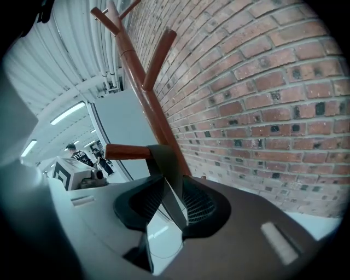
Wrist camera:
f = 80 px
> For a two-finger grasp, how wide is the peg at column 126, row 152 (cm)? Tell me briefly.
My estimate is 1.9 centimetres.
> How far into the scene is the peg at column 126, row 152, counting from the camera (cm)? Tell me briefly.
The peg at column 126, row 152 sits about 10.0 centimetres away.
